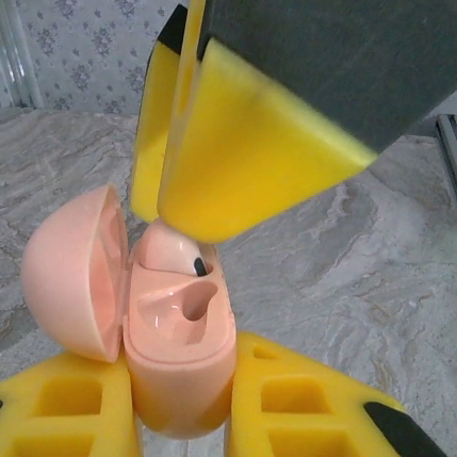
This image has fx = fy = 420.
Prompt: In a mirror-image copy of this picture, where would the pale pink earbud at [166, 249] be relative to the lid: left or right?
Response: Left

Prompt: Should the camera swing right or left to bring the pink charging case at [91, 294] toward the centre of the view?
Response: Left

Prompt: If a text caption were centered exactly between the lid and the pale pink earbud at [166, 249], on which side of the caption would the pale pink earbud at [166, 249] be: left or right?
Response: Right

Prompt: If this photo were cut into a left photo and a right photo, which one, left or right, would the pink charging case at [91, 294] mostly fit into?
Response: Left

Prompt: Suppose the robot's fingers can barely span the pale pink earbud at [166, 249]. Would they span the lid?
Response: No

Prompt: If the camera can't move and both are equally far away, which of the pale pink earbud at [166, 249] or the lid would need a more wide-angle setting to fill the picture?
Response: The lid

